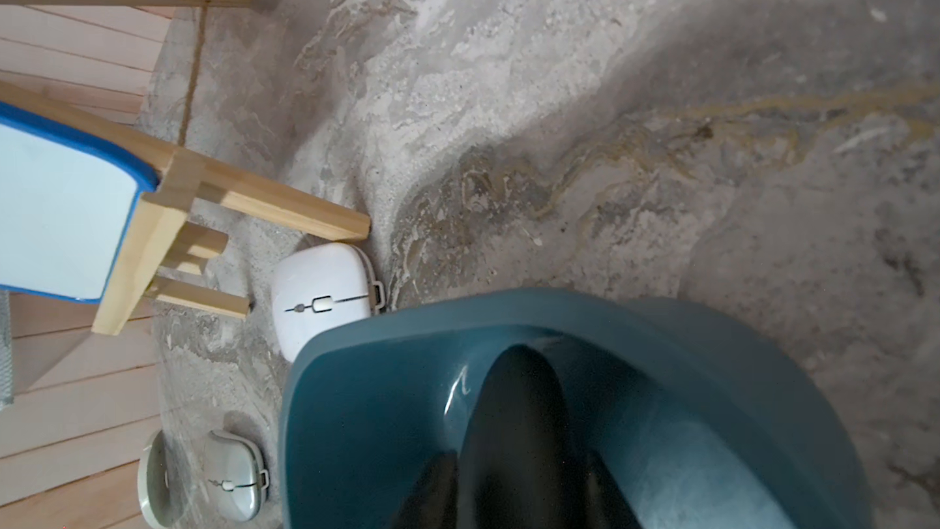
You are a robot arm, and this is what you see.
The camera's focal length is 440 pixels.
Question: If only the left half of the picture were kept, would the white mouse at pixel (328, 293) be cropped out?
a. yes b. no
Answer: b.

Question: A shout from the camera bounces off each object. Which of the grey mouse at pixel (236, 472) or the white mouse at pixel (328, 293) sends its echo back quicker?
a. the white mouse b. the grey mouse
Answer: a.

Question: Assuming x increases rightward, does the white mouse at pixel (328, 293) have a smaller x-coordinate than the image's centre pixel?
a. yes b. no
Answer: a.

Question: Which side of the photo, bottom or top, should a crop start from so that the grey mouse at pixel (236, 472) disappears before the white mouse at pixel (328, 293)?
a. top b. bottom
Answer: b.

